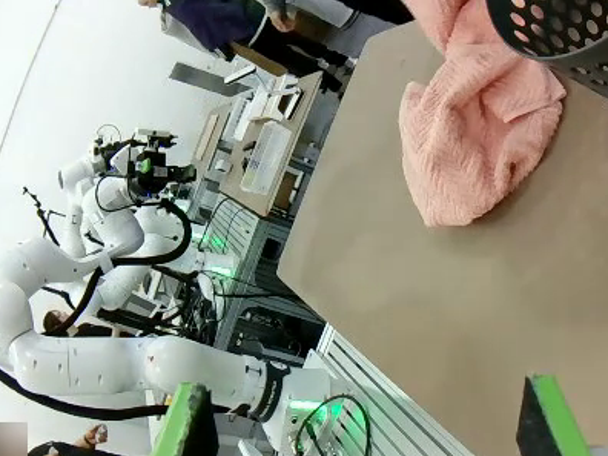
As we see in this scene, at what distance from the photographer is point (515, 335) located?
53.7cm

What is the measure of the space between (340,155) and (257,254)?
0.986 m

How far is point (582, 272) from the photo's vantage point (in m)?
0.480

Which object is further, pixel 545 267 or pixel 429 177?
pixel 429 177

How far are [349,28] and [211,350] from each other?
141.26 inches

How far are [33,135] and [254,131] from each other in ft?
8.082

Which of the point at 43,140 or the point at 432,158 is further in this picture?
the point at 43,140

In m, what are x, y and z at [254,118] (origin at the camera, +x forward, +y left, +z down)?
(2.524, 0.233, -0.501)

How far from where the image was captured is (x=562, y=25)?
423 millimetres

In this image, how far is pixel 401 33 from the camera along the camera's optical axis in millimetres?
1080

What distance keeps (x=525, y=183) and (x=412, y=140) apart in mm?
156

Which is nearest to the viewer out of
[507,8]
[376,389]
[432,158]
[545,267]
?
[507,8]

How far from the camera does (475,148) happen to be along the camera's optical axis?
618 millimetres

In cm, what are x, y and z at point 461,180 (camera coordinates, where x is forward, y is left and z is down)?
(61.3, -17.8, -5.5)

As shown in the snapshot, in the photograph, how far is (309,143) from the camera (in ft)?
6.997

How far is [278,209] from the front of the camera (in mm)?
2027

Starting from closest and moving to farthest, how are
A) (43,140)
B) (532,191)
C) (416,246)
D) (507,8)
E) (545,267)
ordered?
(507,8), (545,267), (532,191), (416,246), (43,140)

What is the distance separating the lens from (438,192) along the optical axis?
64.6 cm

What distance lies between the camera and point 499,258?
0.599m

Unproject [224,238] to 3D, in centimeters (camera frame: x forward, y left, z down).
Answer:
(248.8, 35.7, 4.8)

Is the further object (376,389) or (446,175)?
(376,389)

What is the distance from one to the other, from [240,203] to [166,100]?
2249 millimetres

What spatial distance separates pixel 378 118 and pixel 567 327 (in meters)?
0.649
